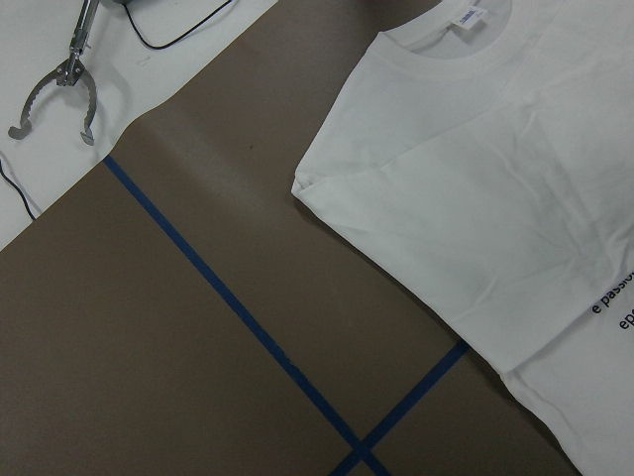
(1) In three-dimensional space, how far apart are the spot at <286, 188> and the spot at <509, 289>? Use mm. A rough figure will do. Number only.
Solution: 228
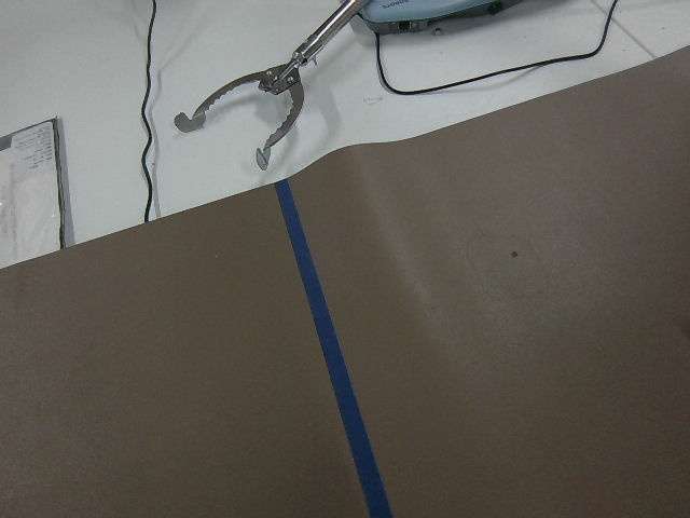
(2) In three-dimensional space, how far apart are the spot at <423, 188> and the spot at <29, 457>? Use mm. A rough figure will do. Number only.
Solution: 283
